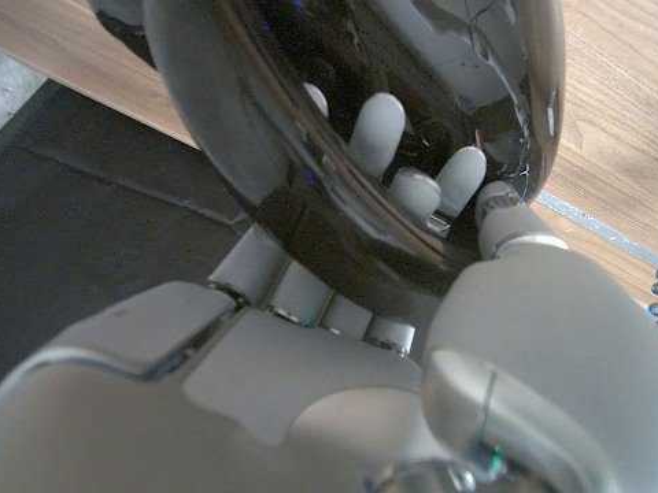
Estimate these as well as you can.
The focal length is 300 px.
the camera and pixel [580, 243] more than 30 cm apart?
Yes.

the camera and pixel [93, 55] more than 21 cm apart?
Yes.

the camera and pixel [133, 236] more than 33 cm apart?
Yes.

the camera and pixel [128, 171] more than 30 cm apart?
Yes.

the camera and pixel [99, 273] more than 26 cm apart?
Yes.

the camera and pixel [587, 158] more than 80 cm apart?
No.

